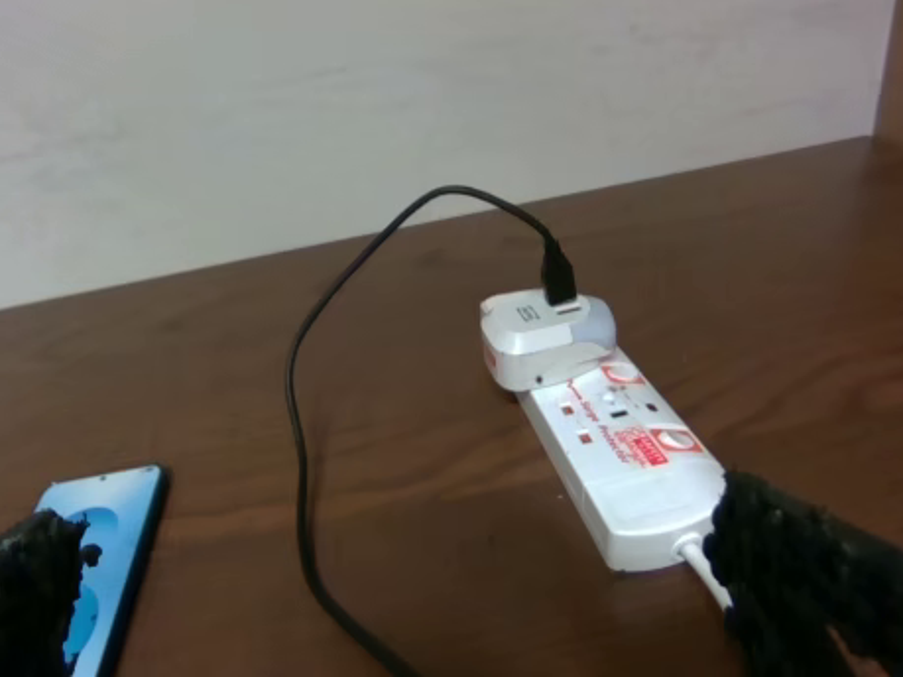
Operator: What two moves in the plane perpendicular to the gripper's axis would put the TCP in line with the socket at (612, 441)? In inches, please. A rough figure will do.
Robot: 5 inches to the right, 4 inches down.
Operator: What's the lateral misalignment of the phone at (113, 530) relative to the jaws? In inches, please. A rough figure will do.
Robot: 5 inches to the left.
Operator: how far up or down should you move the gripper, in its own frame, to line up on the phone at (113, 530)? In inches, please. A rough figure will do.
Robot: 7 inches down.
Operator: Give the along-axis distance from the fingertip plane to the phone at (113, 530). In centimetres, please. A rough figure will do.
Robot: Approx. 18 centimetres.
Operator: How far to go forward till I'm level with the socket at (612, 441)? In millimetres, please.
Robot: Approx. 184 millimetres.
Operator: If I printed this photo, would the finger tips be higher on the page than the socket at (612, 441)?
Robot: No.
